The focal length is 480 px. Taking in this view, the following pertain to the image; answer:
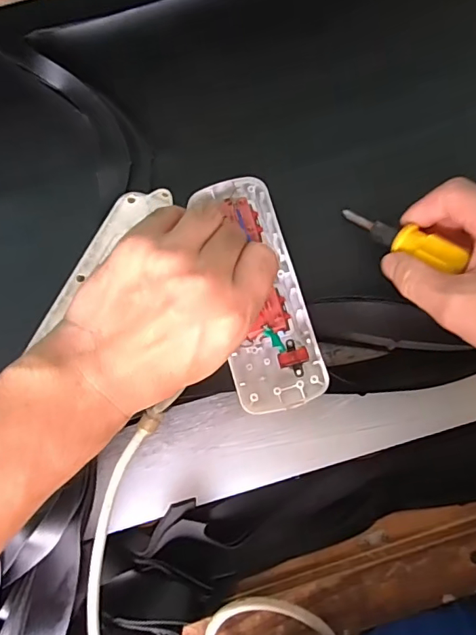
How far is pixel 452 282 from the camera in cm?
26.7

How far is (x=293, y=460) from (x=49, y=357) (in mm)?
184

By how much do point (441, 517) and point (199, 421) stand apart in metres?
0.194

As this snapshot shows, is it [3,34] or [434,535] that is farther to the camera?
[3,34]

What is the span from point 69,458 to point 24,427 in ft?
0.079

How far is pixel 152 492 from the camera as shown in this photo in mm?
334

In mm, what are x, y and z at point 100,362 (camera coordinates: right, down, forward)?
(-63, 21, 228)

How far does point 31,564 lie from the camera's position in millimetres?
313

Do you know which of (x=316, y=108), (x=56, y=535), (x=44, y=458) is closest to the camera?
(x=44, y=458)

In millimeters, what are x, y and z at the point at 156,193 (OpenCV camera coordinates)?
(-57, -87, 340)

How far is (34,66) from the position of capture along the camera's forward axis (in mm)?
391

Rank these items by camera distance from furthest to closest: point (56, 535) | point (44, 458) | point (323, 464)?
point (323, 464) → point (56, 535) → point (44, 458)

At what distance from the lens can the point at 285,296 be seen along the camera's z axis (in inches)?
12.95

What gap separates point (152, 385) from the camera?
0.788ft

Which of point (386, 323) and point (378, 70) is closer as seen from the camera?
point (386, 323)

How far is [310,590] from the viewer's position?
1.059 feet

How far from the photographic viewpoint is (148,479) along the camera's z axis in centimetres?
33.6

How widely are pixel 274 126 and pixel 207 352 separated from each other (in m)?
0.221

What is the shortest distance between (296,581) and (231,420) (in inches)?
4.60

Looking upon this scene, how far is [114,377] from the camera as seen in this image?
8.96 inches

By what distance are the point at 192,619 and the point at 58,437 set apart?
0.182 m

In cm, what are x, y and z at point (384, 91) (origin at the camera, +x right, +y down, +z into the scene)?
(11.1, -17.1, 35.9)

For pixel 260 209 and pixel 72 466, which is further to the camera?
pixel 260 209
